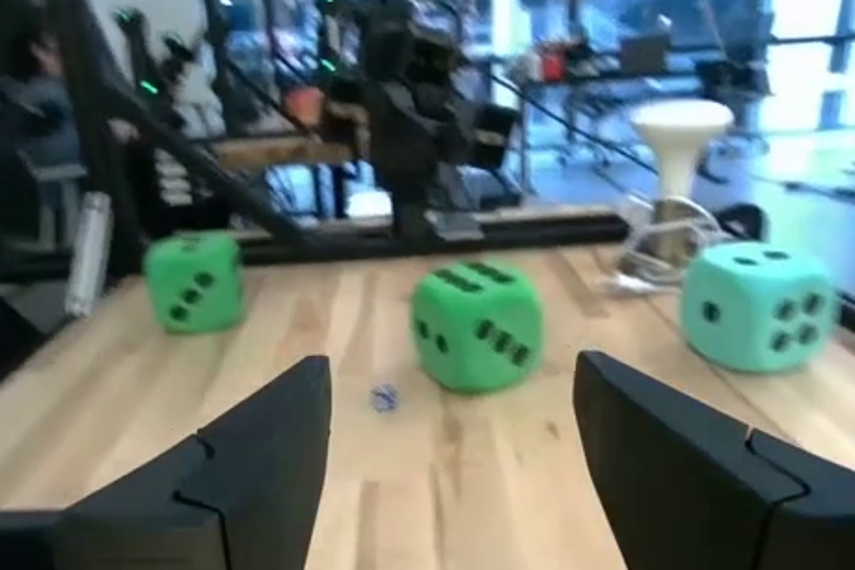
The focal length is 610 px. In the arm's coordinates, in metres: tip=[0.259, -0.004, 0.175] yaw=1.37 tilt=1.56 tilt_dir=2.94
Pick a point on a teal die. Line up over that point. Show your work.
Teal die: pixel (760, 300)
Where the gripper would land: below the image
Error right in the image ≈ 0.227 m
Error up in the image ≈ 0.302 m
Image right, in the arm's axes = (cos(yaw), sin(yaw)) = (cos(1.37), sin(1.37)) = (0.199, 0.980)
Image up, in the arm's axes = (-sin(yaw), cos(yaw)) = (-0.980, 0.199)
Move = error right × image right + error up × image up = 0.227 × (0.199, 0.980) + 0.302 × (-0.980, 0.199) = (-0.251, 0.283) m
Target = tip + move = (0.259, -0.004) + (-0.251, 0.283) = (0.008, 0.279) m
Distance to move = √((-0.251)² + 0.283²) = 0.378 m
Lined up before moving (within 0.02 m)? 0.378 ≥ 0.02, so no
